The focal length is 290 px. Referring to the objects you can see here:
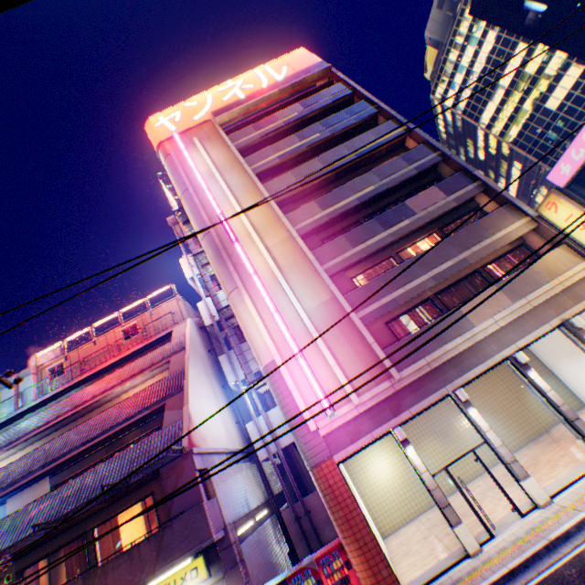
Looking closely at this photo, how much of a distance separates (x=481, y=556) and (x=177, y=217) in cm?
2265

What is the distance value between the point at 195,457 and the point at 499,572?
33.2ft

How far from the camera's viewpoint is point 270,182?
18.7 m

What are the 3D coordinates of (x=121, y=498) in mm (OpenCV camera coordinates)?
(-7123, 8566, 12156)

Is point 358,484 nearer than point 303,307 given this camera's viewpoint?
No

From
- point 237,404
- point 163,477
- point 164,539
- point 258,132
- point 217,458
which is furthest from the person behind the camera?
point 258,132

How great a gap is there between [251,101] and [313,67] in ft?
19.4

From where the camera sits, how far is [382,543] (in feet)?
43.5

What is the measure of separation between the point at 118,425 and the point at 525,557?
16.3 metres

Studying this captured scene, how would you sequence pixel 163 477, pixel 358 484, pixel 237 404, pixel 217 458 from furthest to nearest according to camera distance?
pixel 237 404 → pixel 358 484 → pixel 217 458 → pixel 163 477

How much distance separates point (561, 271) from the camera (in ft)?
42.7

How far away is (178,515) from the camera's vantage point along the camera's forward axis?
34.5ft

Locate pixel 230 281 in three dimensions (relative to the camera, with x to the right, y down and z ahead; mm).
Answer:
(-3331, -567, 15789)

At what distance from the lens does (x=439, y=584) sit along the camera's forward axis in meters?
9.05

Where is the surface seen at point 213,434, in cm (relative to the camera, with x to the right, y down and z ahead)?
(-386, 694, 1427)

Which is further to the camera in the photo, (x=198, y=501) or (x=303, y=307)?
(x=303, y=307)

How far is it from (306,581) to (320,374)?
7087 millimetres

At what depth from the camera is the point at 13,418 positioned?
20.0 m

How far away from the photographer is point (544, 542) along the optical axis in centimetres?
808

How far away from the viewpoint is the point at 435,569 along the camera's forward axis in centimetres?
997

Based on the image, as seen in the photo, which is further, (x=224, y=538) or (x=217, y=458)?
(x=217, y=458)

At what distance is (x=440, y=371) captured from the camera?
12.1 m

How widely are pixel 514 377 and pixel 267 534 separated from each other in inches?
662
